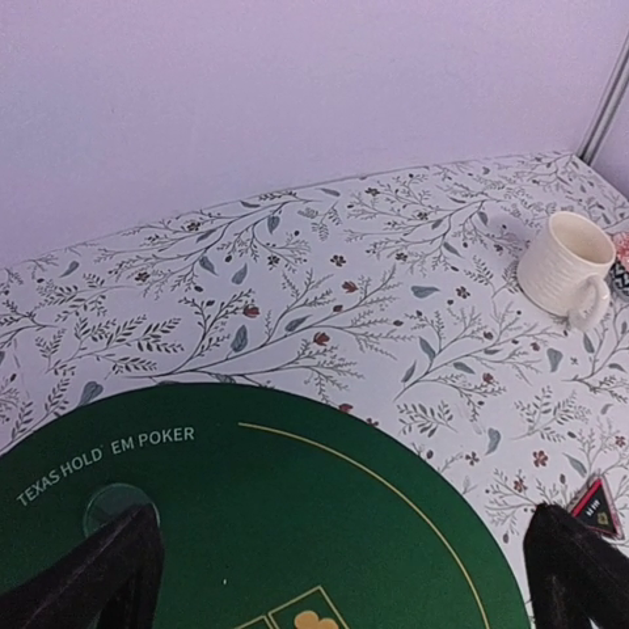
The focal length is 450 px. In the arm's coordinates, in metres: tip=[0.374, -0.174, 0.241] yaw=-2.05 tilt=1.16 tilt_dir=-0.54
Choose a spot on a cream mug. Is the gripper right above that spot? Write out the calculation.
Cream mug: pixel (562, 269)
Spot straight below the gripper: (298, 597)
Gap right in the picture ≈ 0.258 m
Gap up in the picture ≈ 0.295 m
Picture right, in the arm's axes = (cos(yaw), sin(yaw)) = (cos(-2.05), sin(-2.05)) = (-0.461, -0.887)
Picture up, in the arm's axes = (-sin(yaw), cos(yaw)) = (0.887, -0.461)
Move = gap right × picture right + gap up × picture up = 0.258 × (-0.461, -0.887) + 0.295 × (0.887, -0.461) = (0.143, -0.365) m
New position = tip + move = (0.374, -0.174) + (0.143, -0.365) = (0.517, -0.539) m
Distance to move = √(0.143² + (-0.365)²) = 0.392 m
Lined up (within 0.02 m)? 0.392 ≥ 0.02, so no
